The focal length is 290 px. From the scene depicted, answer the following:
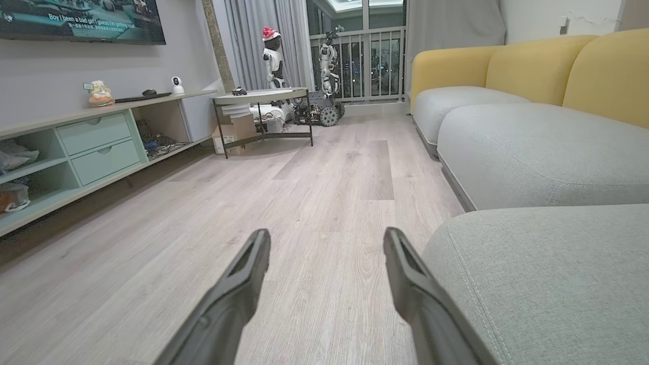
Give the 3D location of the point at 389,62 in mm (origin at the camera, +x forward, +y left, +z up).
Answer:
(3718, -830, 1535)

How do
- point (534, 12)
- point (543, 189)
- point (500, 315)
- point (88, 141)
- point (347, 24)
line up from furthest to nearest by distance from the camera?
point (347, 24) → point (534, 12) → point (88, 141) → point (543, 189) → point (500, 315)

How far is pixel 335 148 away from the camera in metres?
2.357

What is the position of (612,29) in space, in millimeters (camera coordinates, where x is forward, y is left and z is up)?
(1554, -1602, 856)

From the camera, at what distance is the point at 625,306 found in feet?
0.870

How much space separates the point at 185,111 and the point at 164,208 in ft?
2.964

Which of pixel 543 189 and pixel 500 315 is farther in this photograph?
pixel 543 189

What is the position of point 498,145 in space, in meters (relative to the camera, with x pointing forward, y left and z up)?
(0.925, -0.559, 0.117)

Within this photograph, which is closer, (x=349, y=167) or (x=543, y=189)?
(x=543, y=189)

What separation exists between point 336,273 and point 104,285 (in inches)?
31.59

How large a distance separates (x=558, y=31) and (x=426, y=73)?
985 millimetres

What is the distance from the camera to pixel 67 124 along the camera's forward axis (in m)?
1.361

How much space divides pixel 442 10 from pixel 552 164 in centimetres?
315.3

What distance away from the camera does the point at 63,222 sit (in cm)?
149.7

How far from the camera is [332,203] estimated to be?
4.609 ft

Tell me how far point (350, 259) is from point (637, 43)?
1.398m

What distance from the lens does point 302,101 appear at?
3560 mm

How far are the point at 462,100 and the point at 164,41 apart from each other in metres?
2.267

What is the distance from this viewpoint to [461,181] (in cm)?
118.9

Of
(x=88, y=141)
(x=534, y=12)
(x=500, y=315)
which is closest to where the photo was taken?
(x=500, y=315)

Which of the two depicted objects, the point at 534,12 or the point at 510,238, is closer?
the point at 510,238

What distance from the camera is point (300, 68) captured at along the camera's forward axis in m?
3.697

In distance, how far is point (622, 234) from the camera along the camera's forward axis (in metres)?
0.375
